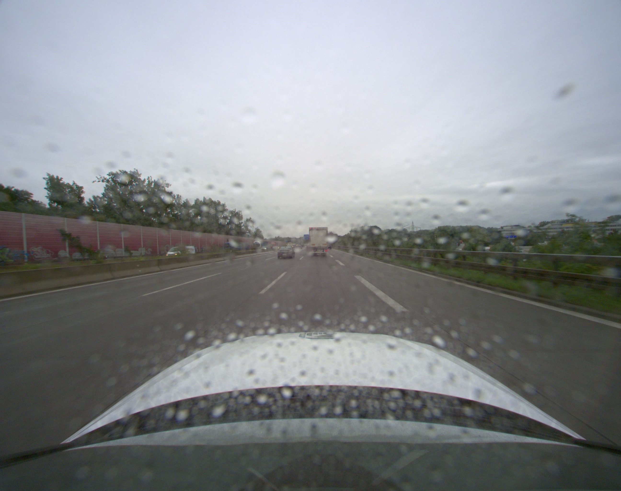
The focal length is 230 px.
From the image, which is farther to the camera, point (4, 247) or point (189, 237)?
point (189, 237)

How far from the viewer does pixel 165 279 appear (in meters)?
11.4

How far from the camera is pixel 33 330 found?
447 centimetres

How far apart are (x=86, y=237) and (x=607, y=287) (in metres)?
45.9

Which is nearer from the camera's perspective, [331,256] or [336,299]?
[336,299]

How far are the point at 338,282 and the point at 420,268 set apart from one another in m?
6.20

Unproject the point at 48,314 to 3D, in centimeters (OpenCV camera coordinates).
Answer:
(-638, 166, 556)

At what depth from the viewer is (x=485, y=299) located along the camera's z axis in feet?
20.5

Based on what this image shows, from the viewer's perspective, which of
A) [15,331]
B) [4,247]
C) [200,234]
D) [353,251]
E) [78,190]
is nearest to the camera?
[15,331]

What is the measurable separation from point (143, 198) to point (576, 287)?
9431cm

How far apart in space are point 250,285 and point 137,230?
1677 inches

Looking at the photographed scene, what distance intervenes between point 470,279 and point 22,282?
53.9 ft

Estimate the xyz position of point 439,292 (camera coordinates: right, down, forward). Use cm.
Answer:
(385, 149, 721)

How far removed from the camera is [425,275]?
37.2 ft

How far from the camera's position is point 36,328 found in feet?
15.0

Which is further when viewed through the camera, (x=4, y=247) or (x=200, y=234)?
(x=200, y=234)

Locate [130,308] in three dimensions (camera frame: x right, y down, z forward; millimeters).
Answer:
(-4769, 1641, 6012)

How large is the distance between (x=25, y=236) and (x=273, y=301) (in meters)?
35.5

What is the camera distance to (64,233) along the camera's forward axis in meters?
28.8

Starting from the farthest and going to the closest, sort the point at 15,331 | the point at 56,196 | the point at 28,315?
the point at 56,196 → the point at 28,315 → the point at 15,331

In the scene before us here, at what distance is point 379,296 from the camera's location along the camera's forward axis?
22.3 feet

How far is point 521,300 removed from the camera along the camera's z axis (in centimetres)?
604

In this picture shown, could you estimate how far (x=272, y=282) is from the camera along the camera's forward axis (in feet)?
31.8
